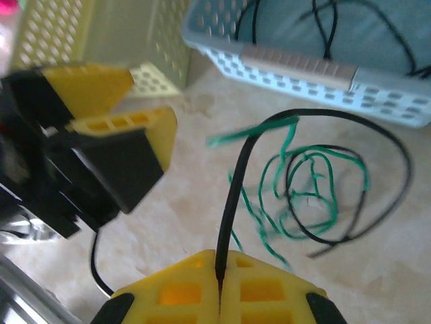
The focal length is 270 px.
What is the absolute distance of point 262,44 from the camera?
0.280 meters

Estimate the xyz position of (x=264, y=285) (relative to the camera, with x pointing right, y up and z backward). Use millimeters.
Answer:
(13, -33, -71)

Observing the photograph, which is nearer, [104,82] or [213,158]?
[104,82]

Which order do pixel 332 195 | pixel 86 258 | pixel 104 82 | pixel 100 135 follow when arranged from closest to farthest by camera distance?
1. pixel 100 135
2. pixel 104 82
3. pixel 332 195
4. pixel 86 258

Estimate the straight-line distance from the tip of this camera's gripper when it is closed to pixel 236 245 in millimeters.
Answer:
163

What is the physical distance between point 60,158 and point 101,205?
0.044 metres

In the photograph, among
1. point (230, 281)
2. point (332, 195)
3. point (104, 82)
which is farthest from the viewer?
point (332, 195)

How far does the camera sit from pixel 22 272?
0.347 meters

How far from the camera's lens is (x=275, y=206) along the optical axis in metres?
0.245

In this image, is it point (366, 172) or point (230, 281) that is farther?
point (366, 172)

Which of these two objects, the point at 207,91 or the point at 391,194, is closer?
the point at 391,194

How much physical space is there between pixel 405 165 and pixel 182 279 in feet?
0.715

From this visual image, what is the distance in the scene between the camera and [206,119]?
0.954ft

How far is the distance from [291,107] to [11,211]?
0.766ft

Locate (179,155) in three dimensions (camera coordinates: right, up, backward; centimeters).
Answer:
(-4.0, 1.0, -29.4)

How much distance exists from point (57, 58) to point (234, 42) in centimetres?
28.5

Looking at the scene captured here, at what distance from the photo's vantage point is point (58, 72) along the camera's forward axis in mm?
189

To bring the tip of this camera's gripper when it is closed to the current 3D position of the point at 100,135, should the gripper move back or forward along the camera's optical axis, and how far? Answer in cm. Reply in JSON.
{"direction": "forward", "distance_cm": 3.9}

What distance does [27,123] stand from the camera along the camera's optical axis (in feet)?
0.484

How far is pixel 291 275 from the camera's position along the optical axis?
73mm

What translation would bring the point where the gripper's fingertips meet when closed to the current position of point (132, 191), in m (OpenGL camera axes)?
(-0.049, 0.020, -0.061)

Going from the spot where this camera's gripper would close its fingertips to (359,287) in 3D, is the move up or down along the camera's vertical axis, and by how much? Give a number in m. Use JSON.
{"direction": "down", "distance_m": 0.061}

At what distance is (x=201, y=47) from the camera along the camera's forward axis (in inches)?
8.35

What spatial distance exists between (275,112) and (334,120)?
55 mm

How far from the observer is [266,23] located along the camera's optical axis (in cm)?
28.3

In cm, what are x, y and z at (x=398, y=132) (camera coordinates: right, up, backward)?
(15.3, 2.8, -22.0)

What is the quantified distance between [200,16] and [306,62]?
0.110 metres
